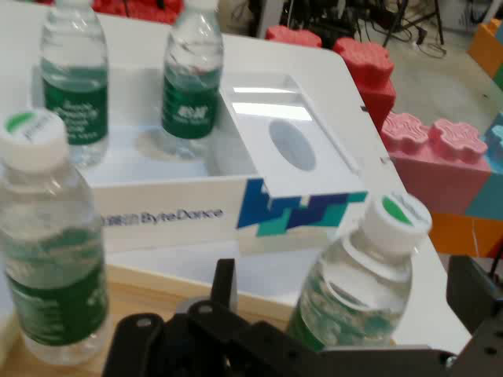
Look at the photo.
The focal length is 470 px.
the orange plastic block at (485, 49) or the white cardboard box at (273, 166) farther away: The orange plastic block
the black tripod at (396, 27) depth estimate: 241.8 centimetres
